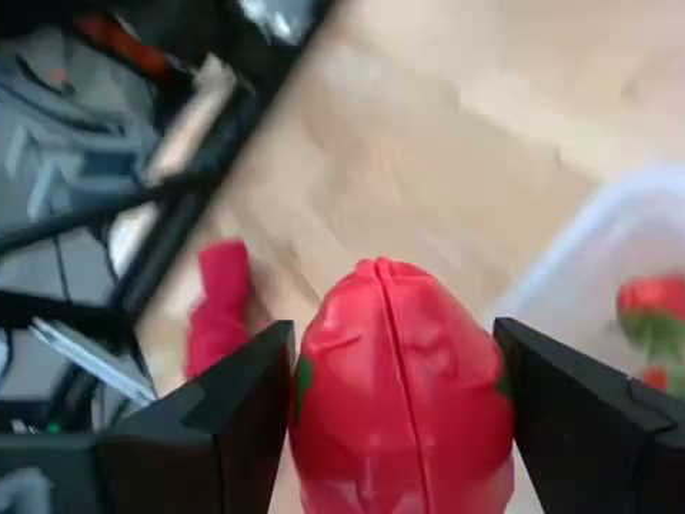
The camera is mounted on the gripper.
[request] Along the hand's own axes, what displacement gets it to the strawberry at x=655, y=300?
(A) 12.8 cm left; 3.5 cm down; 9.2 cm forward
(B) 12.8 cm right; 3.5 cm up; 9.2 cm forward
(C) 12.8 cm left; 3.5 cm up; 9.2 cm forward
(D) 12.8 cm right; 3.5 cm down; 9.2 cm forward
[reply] D
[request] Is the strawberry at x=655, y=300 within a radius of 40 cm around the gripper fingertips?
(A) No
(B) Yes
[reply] B
